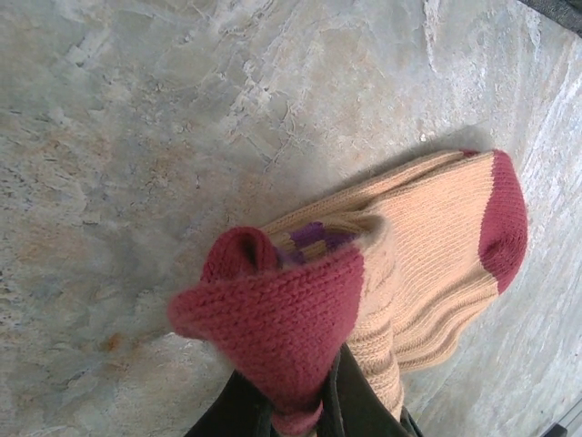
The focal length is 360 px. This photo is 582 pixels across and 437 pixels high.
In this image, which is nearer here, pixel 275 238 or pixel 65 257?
pixel 65 257

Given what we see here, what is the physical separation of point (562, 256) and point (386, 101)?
236 mm

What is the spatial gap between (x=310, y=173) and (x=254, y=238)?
0.108 ft

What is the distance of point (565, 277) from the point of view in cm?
28.3

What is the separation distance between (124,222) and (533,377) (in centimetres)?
35.9

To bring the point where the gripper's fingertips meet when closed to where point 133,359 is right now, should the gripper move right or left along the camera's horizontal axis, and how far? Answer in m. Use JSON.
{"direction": "left", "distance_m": 0.043}

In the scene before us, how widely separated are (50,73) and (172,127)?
0.025 metres

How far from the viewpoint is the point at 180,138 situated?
86 mm

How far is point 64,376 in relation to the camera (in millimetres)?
84

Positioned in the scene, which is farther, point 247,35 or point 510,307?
point 510,307

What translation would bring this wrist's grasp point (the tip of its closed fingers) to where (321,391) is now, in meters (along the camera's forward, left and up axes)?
(-0.027, -0.005, 0.000)

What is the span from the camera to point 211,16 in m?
0.082

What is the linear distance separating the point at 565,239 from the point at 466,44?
200 mm

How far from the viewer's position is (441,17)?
0.126 m

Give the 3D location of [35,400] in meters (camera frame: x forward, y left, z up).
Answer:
(0.082, 0.059, -0.042)

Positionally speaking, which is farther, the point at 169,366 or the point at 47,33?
the point at 169,366

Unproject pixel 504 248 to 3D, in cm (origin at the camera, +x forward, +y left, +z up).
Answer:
(16.7, -10.1, -1.4)

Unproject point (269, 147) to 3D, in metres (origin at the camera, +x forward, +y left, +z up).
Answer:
(0.100, 0.006, 0.020)

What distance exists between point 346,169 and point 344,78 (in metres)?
0.028

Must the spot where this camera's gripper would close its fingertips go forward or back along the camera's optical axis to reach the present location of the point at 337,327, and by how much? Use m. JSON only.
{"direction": "back", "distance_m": 0.024}

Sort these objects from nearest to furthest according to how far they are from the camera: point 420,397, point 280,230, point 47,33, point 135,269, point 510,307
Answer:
point 47,33
point 135,269
point 280,230
point 420,397
point 510,307

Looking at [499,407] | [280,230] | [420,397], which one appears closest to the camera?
[280,230]

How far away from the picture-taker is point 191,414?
0.356 feet

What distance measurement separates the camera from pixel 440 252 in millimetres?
149

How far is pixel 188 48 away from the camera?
0.267 feet

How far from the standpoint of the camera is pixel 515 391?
11.25 inches

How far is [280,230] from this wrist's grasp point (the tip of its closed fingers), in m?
0.033
